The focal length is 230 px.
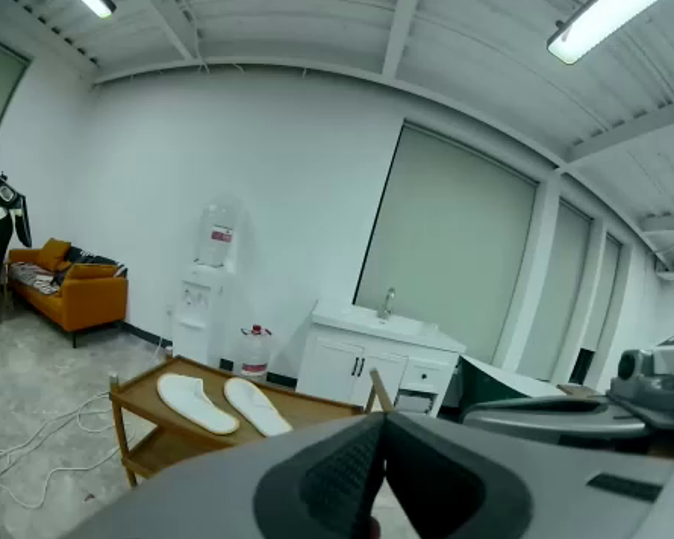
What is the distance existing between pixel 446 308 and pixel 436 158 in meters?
1.375

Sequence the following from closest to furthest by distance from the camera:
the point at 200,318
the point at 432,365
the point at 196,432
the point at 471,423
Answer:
the point at 471,423 < the point at 196,432 < the point at 432,365 < the point at 200,318

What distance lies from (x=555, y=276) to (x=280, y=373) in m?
2.934

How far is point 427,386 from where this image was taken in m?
1.266

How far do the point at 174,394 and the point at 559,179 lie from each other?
3.218 m

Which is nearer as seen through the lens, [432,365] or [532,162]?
[432,365]

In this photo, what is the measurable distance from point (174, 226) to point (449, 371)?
8.071 feet

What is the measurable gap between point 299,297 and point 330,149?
4.002 feet

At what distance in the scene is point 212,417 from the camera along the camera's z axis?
0.448 m

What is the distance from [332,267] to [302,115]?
51.97 inches

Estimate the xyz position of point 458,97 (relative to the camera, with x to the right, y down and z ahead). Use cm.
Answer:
(93.8, -149.2, 154.1)

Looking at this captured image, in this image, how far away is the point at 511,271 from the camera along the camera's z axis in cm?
183.4

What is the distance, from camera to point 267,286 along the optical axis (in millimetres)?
1813

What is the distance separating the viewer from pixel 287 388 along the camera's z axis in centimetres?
178.9

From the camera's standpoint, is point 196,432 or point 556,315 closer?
point 196,432

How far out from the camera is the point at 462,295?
184.4 cm

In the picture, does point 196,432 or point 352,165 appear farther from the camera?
point 352,165

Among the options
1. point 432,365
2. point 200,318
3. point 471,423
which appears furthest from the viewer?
point 200,318

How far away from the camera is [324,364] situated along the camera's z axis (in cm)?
130.0

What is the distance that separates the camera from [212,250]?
5.367ft

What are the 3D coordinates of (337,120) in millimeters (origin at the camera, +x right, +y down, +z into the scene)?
(-35, -1258, 1796)

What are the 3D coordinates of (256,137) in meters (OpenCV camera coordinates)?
(-0.698, -1.121, 1.829)

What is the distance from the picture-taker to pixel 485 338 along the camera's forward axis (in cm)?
184.0
